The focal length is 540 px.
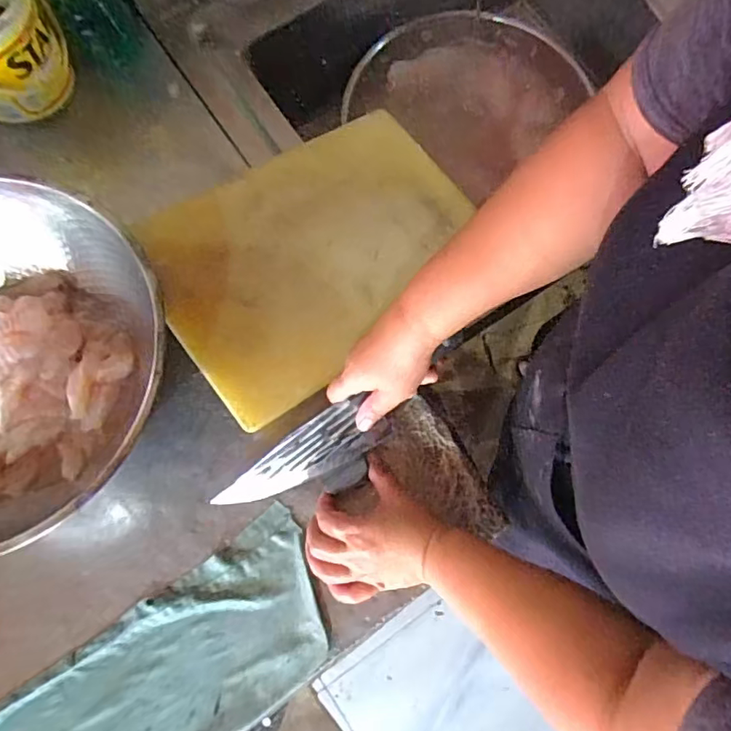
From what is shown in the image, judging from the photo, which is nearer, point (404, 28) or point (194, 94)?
point (194, 94)

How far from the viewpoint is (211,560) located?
1.809 feet

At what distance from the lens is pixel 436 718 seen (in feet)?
3.91

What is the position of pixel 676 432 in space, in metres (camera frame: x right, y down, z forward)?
(0.098, 0.021, 0.156)

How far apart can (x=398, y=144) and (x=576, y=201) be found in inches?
13.47

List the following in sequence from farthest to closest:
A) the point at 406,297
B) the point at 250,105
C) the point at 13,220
the point at 250,105
the point at 13,220
the point at 406,297

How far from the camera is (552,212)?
380 mm

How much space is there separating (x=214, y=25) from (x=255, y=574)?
27.76 inches

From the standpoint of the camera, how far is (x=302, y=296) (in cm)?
59.1

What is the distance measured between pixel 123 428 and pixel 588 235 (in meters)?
0.48

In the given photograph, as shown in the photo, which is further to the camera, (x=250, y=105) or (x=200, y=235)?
(x=250, y=105)

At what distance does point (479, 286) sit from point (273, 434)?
282mm

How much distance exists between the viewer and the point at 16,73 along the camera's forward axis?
643 mm

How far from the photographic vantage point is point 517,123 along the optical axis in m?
0.84

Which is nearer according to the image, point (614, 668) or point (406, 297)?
point (614, 668)

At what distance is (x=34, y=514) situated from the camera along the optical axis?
550 millimetres

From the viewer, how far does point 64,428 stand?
22.60 inches

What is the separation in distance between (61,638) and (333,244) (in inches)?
18.74

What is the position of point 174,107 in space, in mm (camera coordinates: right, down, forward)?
(-222, -309, 719)

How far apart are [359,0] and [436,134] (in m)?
0.20

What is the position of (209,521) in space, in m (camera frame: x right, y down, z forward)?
(-0.153, 0.163, 0.568)

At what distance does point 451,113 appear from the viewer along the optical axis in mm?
853

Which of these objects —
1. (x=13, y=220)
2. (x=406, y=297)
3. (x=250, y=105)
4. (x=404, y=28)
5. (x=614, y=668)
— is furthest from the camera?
(x=404, y=28)
